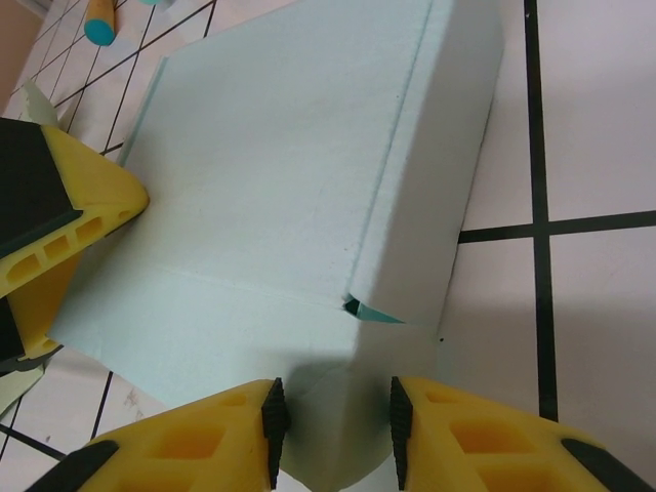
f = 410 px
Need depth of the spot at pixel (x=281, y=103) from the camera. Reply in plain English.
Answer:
The camera is separated from the spot at pixel (x=281, y=103) by 12.7 centimeters.
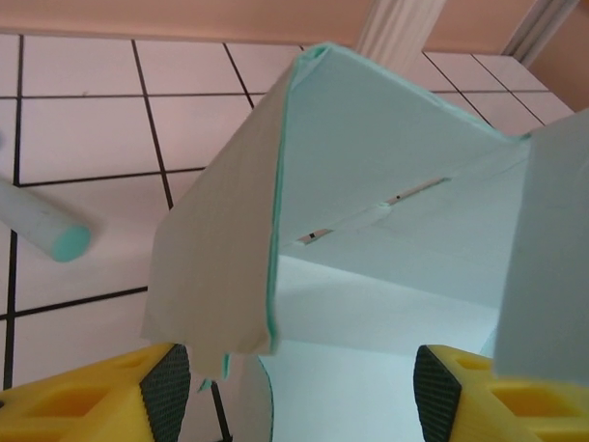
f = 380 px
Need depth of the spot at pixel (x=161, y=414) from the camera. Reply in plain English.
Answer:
The camera is separated from the spot at pixel (x=161, y=414) by 7.9 centimeters.
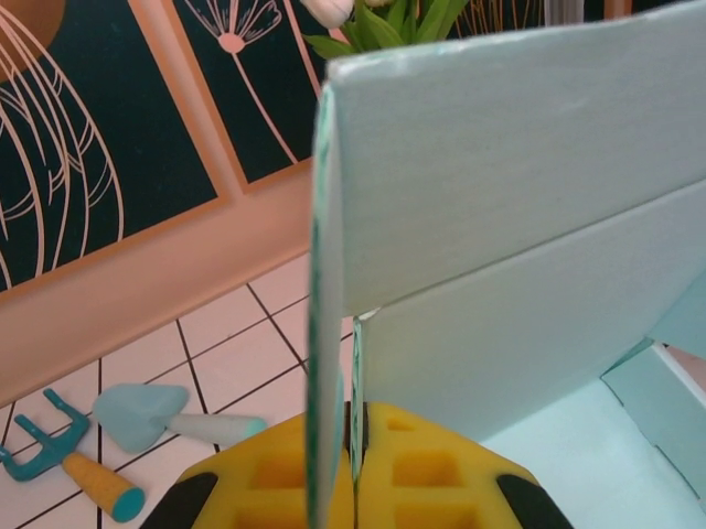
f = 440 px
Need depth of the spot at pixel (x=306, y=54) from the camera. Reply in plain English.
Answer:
The camera is separated from the spot at pixel (x=306, y=54) by 56.0 centimeters.
